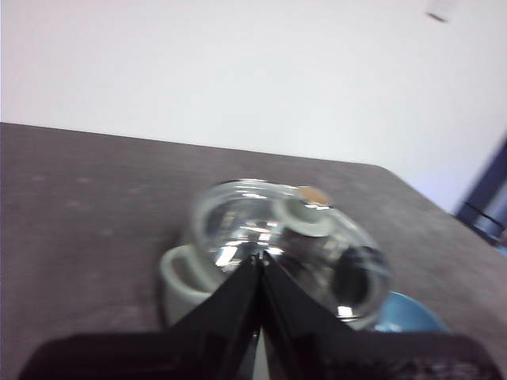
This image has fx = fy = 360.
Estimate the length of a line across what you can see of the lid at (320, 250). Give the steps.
Real size ≈ 24.0 cm
Endpoints: (194, 212), (389, 272)
Apparent size = √((389 − 194)² + (272 − 212)²) = 204 px
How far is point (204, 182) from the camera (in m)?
0.73
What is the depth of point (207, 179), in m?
0.74
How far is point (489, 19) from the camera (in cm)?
105.6
